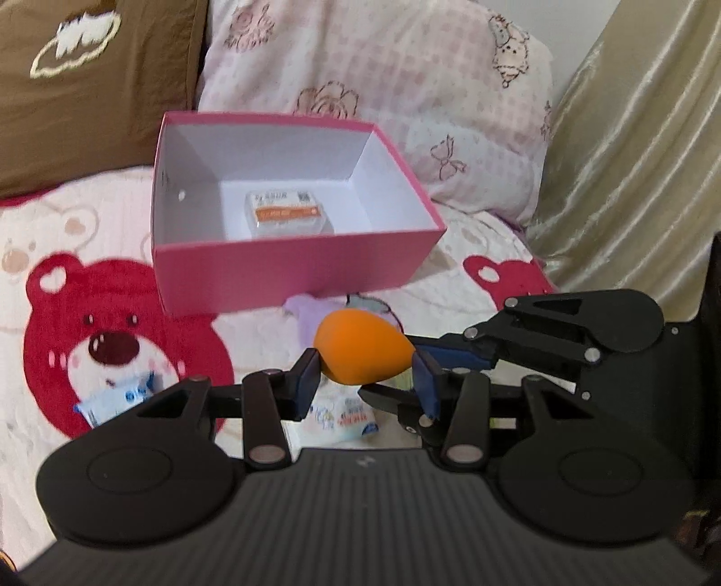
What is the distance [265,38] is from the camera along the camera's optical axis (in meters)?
0.351

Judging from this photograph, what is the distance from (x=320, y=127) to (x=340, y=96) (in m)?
0.078

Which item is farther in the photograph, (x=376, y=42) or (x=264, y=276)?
(x=376, y=42)

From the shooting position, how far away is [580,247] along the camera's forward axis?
2.597 feet

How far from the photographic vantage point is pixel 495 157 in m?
0.533

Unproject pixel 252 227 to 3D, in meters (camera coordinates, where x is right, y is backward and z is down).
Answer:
(-0.126, -0.366, -0.057)

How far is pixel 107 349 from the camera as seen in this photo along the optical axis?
23.8 cm

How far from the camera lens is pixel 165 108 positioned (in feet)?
1.145

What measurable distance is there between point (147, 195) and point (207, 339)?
21.7 centimetres

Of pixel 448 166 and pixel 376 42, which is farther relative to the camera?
pixel 448 166

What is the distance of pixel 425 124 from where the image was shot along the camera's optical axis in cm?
49.2

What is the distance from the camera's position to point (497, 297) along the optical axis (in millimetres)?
464

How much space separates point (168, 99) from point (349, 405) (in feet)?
1.423

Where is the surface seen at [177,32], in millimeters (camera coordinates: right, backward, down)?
(-248, -307, -328)

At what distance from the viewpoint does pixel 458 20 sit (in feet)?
1.324

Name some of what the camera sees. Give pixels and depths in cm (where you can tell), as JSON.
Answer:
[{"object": "orange egg-shaped sponge", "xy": [360, 349], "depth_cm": 14.6}, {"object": "open pink box", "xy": [288, 270], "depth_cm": 29.5}, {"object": "gold curtain", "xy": [639, 135]}, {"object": "orange label", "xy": [288, 214], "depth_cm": 38.0}]

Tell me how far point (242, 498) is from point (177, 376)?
0.857 ft

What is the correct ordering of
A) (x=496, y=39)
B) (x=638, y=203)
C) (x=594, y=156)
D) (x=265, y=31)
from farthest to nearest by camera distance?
(x=594, y=156) > (x=638, y=203) > (x=496, y=39) > (x=265, y=31)
